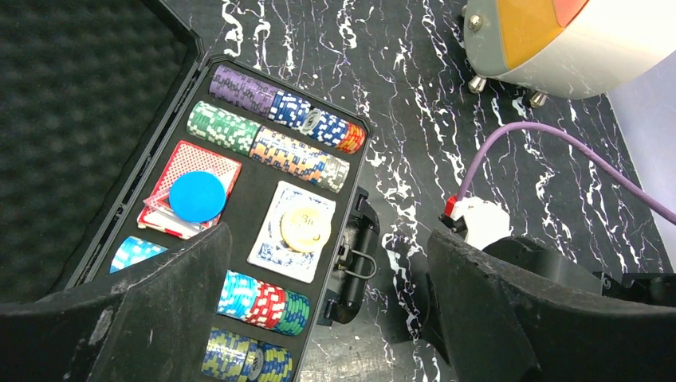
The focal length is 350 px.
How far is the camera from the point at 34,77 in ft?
0.91

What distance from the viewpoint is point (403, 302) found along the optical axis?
1.400 feet

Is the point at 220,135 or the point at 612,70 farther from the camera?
the point at 612,70

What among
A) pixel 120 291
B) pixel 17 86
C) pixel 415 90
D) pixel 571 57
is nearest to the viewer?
pixel 120 291

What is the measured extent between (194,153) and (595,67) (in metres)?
0.51

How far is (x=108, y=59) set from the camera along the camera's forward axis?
32.0cm

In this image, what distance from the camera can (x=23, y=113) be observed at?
273mm

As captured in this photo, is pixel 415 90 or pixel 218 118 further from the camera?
pixel 415 90

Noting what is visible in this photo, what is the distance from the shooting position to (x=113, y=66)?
1.064ft

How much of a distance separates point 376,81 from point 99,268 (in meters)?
0.42

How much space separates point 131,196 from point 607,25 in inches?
21.37

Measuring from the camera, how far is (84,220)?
307 millimetres

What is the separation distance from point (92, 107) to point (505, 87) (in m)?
0.60

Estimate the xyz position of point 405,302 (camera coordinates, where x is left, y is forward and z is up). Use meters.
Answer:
(-0.091, 0.428, -0.135)

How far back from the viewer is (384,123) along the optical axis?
49.5 cm

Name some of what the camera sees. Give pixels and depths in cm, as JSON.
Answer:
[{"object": "yellow button", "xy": [306, 226], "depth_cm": 34.1}, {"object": "blue button", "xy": [196, 196], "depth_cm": 31.5}]

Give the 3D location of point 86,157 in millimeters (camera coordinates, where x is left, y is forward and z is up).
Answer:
(222, 309, 33)

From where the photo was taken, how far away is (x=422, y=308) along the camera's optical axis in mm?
432
